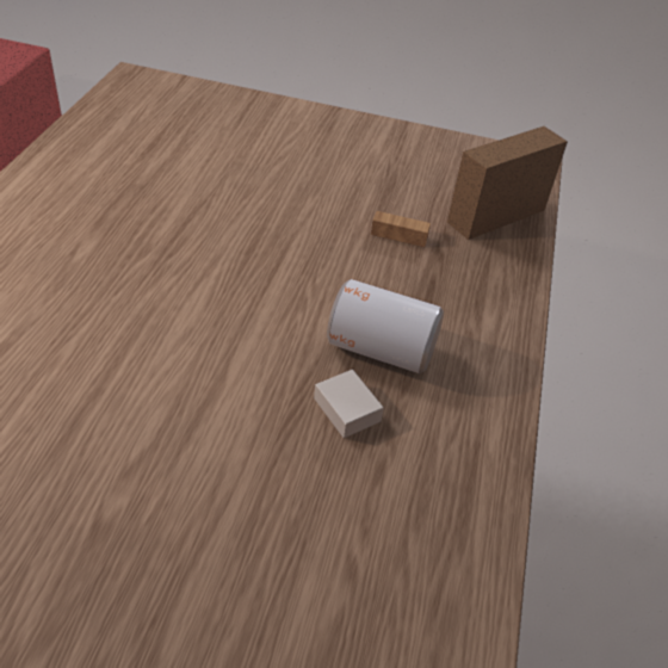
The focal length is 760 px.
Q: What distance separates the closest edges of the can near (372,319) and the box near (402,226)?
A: 158 millimeters.
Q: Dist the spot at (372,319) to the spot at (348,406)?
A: 96 millimeters.
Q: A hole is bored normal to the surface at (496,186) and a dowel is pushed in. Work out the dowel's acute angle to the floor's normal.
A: 90°.
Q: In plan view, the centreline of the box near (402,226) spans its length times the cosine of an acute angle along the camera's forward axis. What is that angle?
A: 79°.
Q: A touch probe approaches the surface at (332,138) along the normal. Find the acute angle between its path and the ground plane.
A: 90°.
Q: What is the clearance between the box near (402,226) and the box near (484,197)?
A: 44 millimeters.
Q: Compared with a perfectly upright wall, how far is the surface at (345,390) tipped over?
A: 90°.
